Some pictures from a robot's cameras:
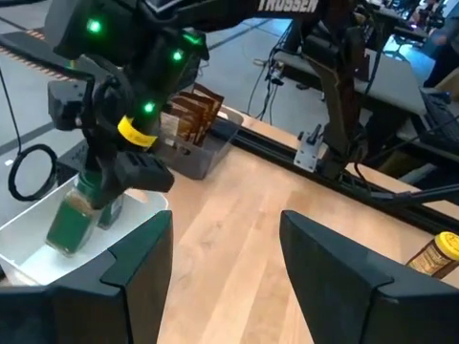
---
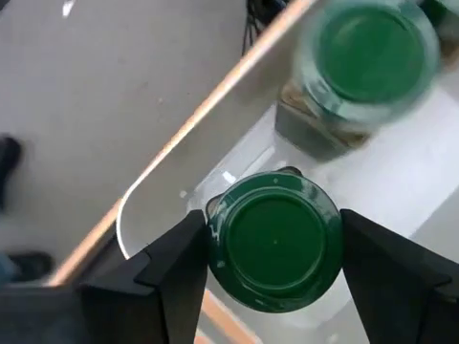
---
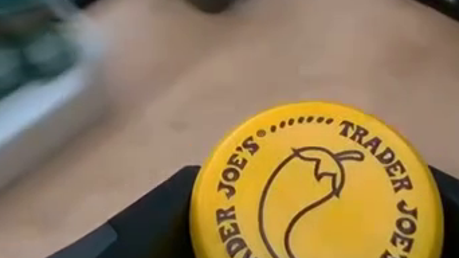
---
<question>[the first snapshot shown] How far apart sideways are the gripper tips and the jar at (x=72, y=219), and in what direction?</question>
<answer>left by 163 mm</answer>
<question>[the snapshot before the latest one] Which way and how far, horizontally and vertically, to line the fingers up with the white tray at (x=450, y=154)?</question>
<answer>right by 121 mm, then up by 2 mm</answer>
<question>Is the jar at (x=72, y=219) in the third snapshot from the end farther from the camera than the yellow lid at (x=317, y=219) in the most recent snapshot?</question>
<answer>yep</answer>
